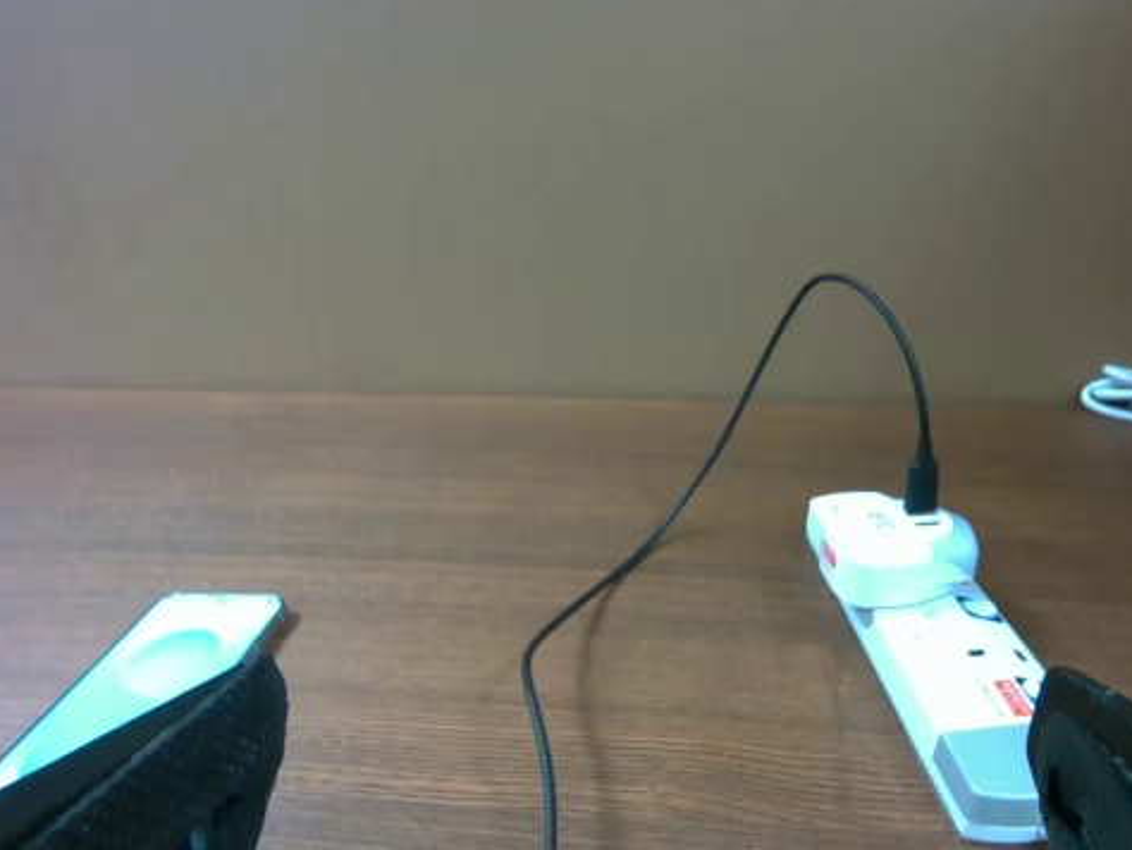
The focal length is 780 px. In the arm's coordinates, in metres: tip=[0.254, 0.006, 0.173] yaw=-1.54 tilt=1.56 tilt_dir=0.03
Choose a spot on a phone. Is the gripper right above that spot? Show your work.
Phone: pixel (201, 631)
Going straight down, the gripper lands: below the image
Offset right in the image ≈ -0.222 m
Offset up in the image ≈ 0.218 m
Image right, in the arm's axes = (cos(yaw), sin(yaw)) = (cos(-1.54), sin(-1.54)) = (0.031, -1.000)
Image up, in the arm's axes = (-sin(yaw), cos(yaw)) = (1.000, 0.031)
Move = offset right · image right + offset up · image up = -0.222 · (0.031, -1.000) + 0.218 · (1.000, 0.031) = (0.211, 0.229) m
Goal = tip + move = (0.254, 0.006) + (0.211, 0.229) = (0.465, 0.235) m
Distance to move = √(0.211² + 0.229²) = 0.311 m
Lined up (within 0.02 m)? 0.311 ≥ 0.02, so no
